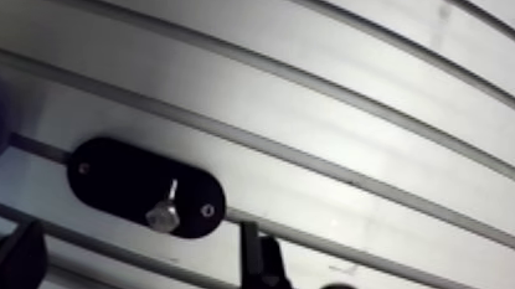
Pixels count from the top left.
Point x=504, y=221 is 0 millimetres above the table.
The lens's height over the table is 303 millimetres.
